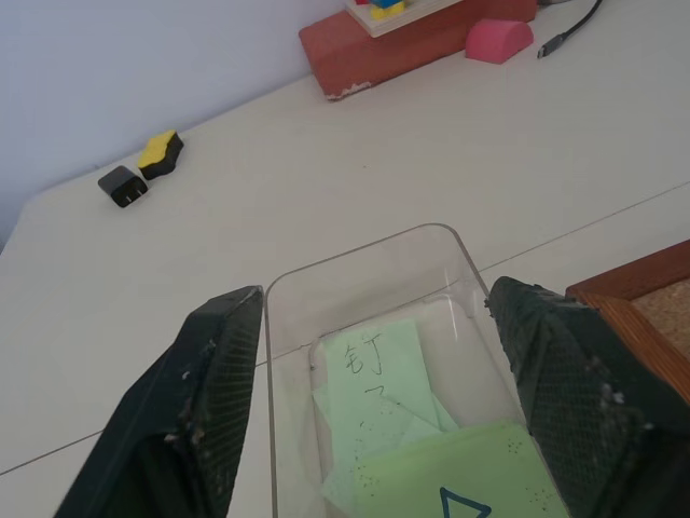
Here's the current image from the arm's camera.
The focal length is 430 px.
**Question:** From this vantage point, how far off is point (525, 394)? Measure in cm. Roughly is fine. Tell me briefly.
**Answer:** The distance between the lens and point (525, 394) is 9 cm.

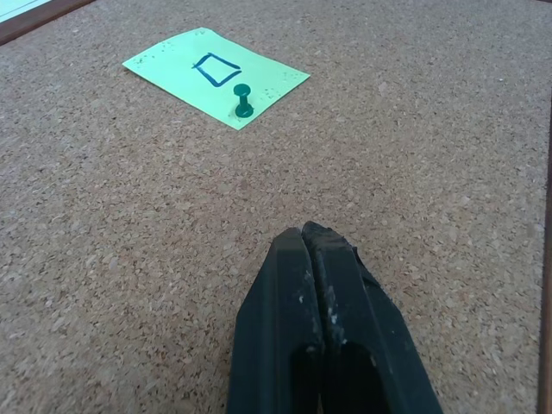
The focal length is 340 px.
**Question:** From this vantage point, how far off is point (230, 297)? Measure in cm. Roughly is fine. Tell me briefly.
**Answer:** The distance between the lens and point (230, 297) is 10 cm.

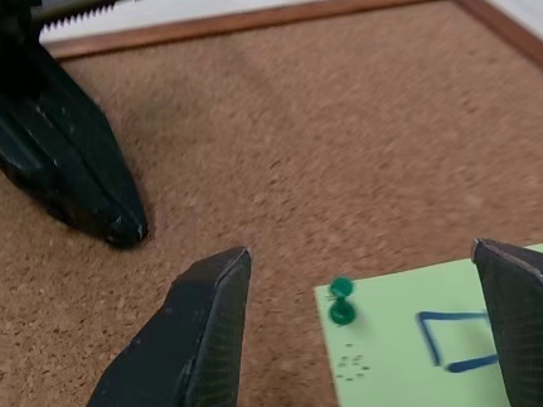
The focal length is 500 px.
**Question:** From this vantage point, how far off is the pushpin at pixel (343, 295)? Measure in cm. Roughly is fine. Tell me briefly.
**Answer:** The distance between the lens and the pushpin at pixel (343, 295) is 13 cm.

